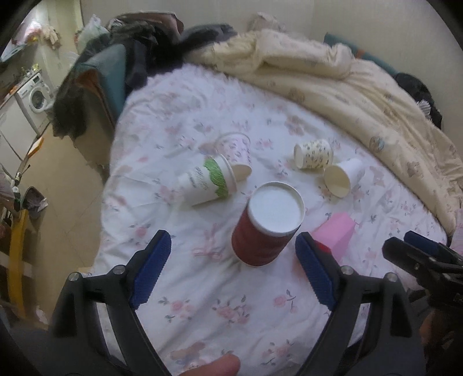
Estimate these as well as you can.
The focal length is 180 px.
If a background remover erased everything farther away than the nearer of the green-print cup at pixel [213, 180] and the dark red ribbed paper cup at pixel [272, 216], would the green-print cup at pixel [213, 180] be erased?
yes

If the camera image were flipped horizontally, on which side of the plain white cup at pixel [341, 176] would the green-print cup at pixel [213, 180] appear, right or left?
right

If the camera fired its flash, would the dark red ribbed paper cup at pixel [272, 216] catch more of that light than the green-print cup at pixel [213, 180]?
yes

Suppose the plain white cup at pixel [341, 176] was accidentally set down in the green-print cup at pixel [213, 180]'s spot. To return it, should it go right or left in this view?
right

